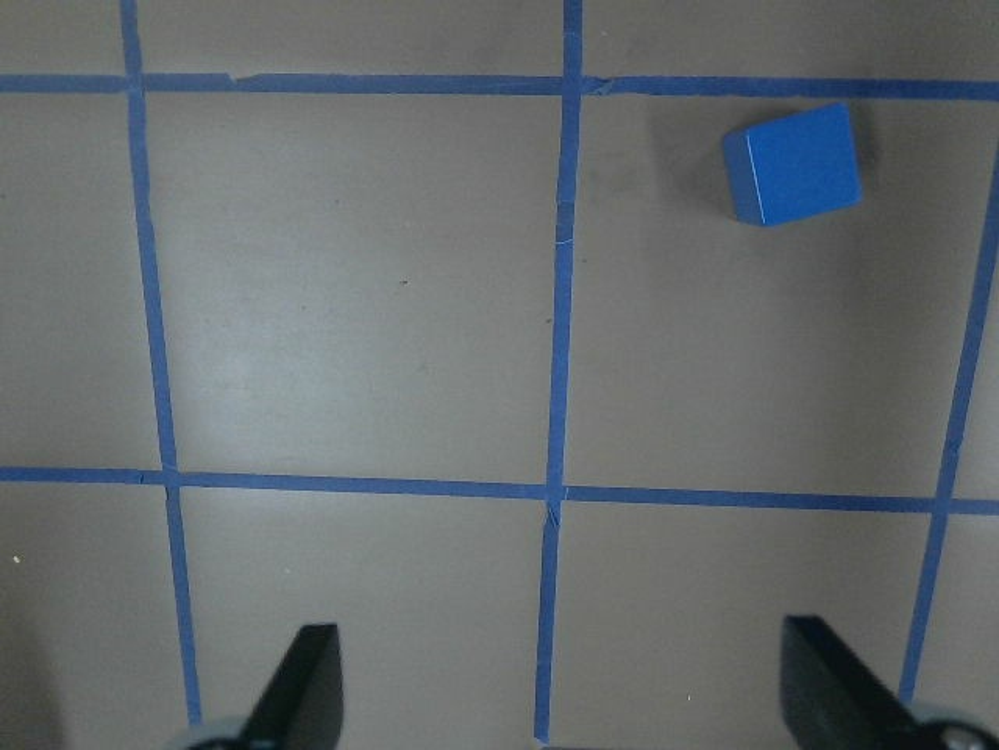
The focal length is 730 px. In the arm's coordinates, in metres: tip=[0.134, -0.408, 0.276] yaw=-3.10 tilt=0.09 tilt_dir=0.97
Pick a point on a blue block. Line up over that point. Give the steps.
Blue block: at (792, 164)
Where the gripper would land: (548, 385)
Error right in the picture ≈ 0.120 m
Error up in the picture ≈ 0.119 m
Picture right, in the arm's axes = (cos(yaw), sin(yaw)) = (cos(-3.10), sin(-3.10)) = (-0.999, -0.042)
Picture up, in the arm's axes = (-sin(yaw), cos(yaw)) = (0.042, -0.999)
Move = error right × picture right + error up × picture up = 0.120 × (-0.999, -0.042) + 0.119 × (0.042, -0.999) = (-0.115, -0.124) m
New position = tip + move = (0.134, -0.408) + (-0.115, -0.124) = (0.019, -0.532) m
Distance to move = √((-0.115)² + (-0.124)²) = 0.169 m
Already lined up (within 0.02 m)? 0.169 ≥ 0.02, so no
